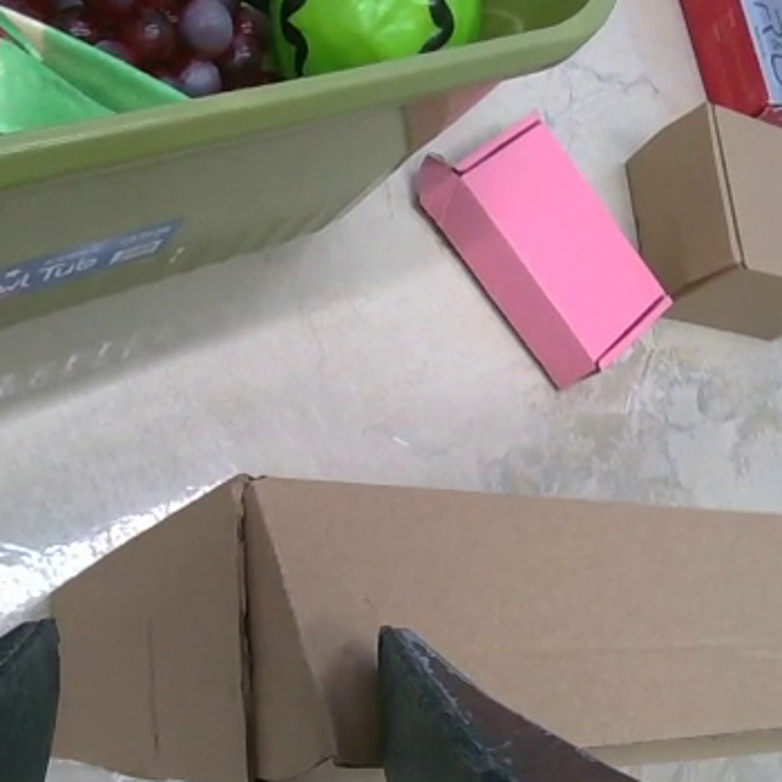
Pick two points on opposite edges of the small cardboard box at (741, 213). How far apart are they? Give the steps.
Actual span ≈ 14.6 cm
Edges: (716, 108), (771, 338)
Apparent span = √((771 - 716)² + (338 - 108)²) = 236 px
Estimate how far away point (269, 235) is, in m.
0.364
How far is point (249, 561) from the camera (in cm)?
17.1
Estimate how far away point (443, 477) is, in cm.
41.9
